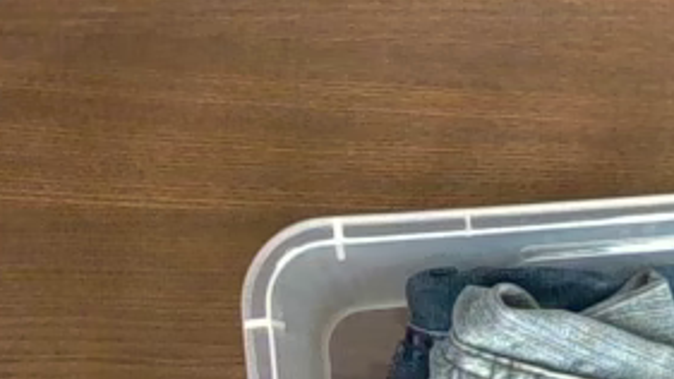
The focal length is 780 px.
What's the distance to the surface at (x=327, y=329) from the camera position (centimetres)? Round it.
Around 37 cm
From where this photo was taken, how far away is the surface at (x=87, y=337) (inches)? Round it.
Around 15 in
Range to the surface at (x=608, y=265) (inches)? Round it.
Around 11 in
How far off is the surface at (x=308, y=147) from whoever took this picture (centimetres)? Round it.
Around 40 cm
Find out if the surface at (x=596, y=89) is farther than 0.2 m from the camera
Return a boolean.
True
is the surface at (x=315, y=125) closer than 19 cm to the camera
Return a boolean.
False
